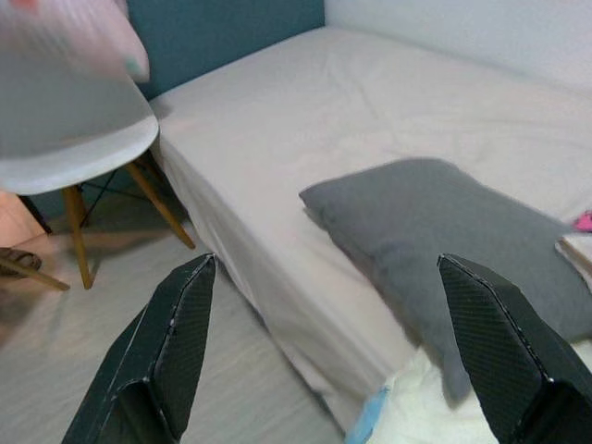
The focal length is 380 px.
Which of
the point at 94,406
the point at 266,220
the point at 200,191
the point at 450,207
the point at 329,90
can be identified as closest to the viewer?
the point at 94,406

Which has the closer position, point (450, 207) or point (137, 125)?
point (450, 207)

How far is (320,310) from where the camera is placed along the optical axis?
0.549 m

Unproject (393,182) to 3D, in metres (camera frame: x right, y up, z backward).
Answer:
(0.151, 0.055, -0.592)

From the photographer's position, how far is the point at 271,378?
0.903m

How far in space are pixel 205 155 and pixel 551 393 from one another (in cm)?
86.8

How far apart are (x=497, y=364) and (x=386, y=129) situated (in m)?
0.808

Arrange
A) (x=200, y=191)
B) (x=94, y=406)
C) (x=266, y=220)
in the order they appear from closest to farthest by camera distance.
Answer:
(x=94, y=406), (x=266, y=220), (x=200, y=191)

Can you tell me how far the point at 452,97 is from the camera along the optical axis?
903mm

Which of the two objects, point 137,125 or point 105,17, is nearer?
point 105,17

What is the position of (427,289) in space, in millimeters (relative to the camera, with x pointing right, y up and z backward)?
(148, -80, -427)

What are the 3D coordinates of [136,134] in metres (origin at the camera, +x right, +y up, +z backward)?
(-0.428, 0.222, -1.002)

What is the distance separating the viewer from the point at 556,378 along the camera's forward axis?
0.216 feet

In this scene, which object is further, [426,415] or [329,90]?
[329,90]

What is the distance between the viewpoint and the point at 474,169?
70.3 cm

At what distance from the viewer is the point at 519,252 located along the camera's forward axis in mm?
435

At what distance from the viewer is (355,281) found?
0.559 meters

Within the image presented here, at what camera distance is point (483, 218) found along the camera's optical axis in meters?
0.490

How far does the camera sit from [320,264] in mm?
595

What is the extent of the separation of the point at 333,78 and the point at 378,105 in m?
0.223

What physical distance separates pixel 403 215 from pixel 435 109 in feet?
1.510

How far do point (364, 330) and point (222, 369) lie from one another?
557 mm

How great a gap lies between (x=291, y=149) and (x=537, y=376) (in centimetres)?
79.4
